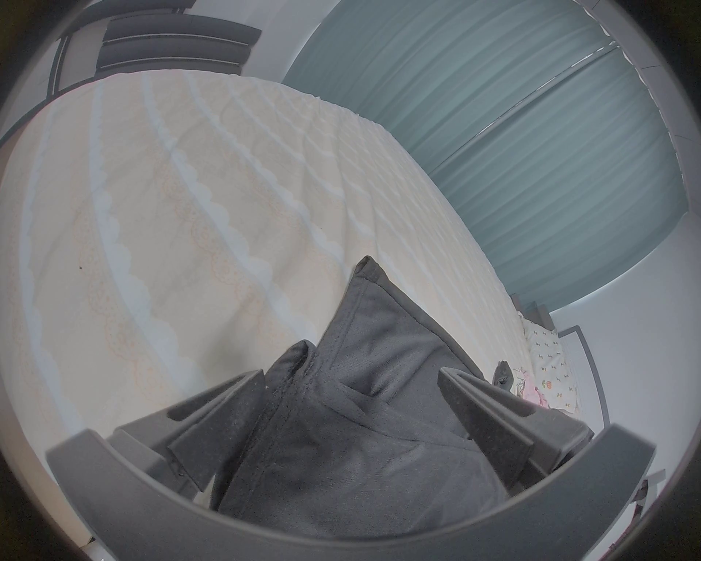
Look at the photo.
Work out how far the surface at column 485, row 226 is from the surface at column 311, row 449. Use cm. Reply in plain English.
The surface at column 311, row 449 lies at a distance from the surface at column 485, row 226 of about 165.3 cm.
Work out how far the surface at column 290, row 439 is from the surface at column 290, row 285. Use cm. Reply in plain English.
The surface at column 290, row 285 lies at a distance from the surface at column 290, row 439 of about 10.5 cm.
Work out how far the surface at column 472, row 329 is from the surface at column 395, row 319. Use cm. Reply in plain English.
The surface at column 395, row 319 lies at a distance from the surface at column 472, row 329 of about 26.1 cm.
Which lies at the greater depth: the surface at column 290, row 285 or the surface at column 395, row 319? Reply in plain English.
Between the surface at column 395, row 319 and the surface at column 290, row 285, the one that lies farther from the camera is the surface at column 395, row 319.
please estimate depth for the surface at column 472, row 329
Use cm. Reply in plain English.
In camera coordinates, the surface at column 472, row 329 has a depth of 34.2 cm.
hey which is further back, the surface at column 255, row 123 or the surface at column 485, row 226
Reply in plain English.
Checking the surface at column 255, row 123 against the surface at column 485, row 226, the farther from the camera turns out to be the surface at column 485, row 226.
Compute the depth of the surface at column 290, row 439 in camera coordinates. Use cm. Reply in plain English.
Seen from the camera, the surface at column 290, row 439 lies at a depth of 8.9 cm.
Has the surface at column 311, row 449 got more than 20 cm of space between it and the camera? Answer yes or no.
no
